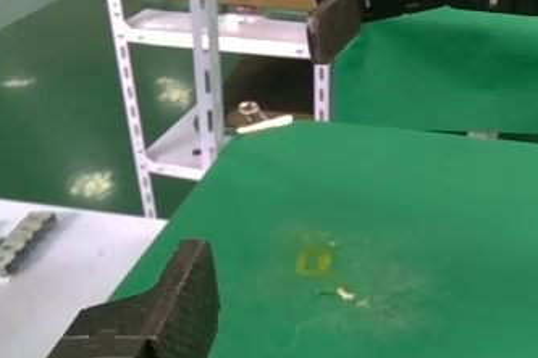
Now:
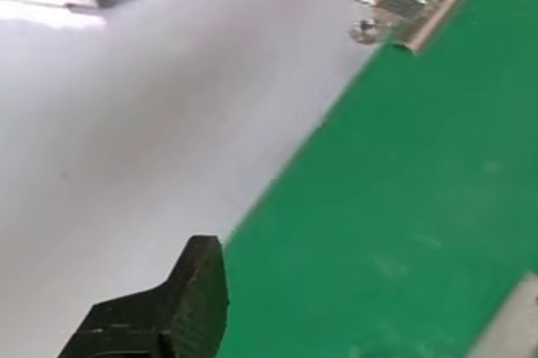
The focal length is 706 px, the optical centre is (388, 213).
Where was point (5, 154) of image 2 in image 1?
out of view
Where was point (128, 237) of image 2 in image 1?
out of view
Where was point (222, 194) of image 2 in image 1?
out of view
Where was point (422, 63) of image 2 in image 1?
out of view
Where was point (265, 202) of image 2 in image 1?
out of view
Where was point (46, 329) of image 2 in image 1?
out of view
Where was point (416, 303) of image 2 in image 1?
out of view
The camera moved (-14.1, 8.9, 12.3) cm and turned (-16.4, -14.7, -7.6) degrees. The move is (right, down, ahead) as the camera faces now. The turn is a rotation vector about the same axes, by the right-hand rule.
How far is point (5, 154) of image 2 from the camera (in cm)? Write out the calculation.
In image 1: out of view, so can't triangulate
Estimated depth: about 44.4 cm
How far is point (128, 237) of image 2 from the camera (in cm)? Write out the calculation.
In image 1: out of view, so can't triangulate
Estimated depth: about 39.5 cm
